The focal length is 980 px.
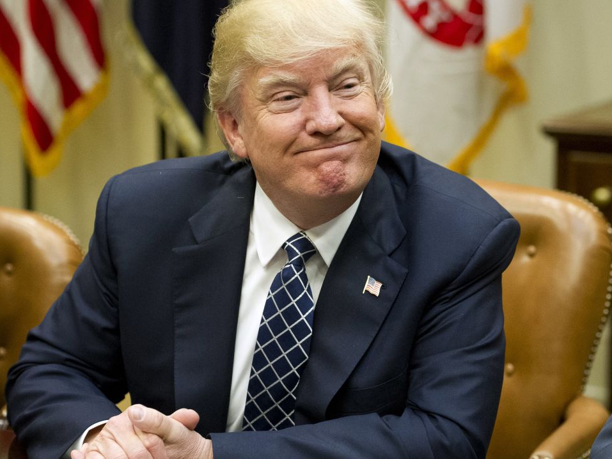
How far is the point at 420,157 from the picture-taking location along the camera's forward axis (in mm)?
2021

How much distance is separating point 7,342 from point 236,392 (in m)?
0.85

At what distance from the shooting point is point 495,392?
1.74 metres

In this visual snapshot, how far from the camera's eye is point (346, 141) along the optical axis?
68.0 inches

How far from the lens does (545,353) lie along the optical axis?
2190 millimetres

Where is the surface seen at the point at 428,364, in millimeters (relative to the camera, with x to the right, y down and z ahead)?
(218, 239, 1746)

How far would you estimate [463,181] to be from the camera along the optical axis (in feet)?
6.33

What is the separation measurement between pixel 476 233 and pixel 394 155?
11.1 inches

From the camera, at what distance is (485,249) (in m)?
1.77

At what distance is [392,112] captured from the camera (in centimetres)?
352

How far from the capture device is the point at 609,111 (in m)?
3.44

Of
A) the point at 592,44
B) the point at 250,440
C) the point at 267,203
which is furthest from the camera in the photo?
the point at 592,44

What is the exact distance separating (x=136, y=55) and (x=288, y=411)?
263 centimetres

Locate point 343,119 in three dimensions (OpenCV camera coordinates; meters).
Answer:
(0.07, -0.19, 1.72)

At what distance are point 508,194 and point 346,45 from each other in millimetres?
750

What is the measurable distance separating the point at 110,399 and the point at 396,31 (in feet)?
6.30

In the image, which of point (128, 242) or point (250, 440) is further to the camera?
point (128, 242)

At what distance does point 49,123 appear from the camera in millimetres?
4174

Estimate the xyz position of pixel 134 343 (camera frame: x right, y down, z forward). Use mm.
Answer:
(-332, 221, 1902)

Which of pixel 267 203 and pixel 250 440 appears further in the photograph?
pixel 267 203

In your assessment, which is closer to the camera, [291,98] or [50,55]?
[291,98]

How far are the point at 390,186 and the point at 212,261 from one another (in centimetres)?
38

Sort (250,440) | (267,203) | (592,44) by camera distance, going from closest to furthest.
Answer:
(250,440)
(267,203)
(592,44)
